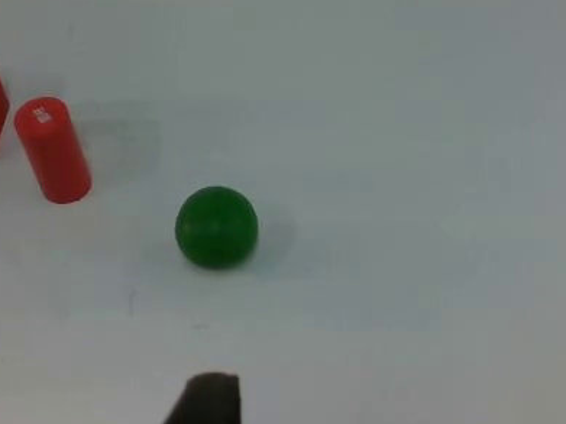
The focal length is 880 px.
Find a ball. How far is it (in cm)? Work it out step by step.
Pixel: (217, 226)
Endpoints: (174, 227), (258, 227)
Size in the image = 258 − 174 = 84 px
Real size ≈ 4.3 cm
Depth = focal length × real size / size in the image = 880 × 4.3 / 84 = 45.0 cm
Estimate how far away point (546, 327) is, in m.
0.44
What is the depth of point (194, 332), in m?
0.45
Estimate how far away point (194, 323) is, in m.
0.45
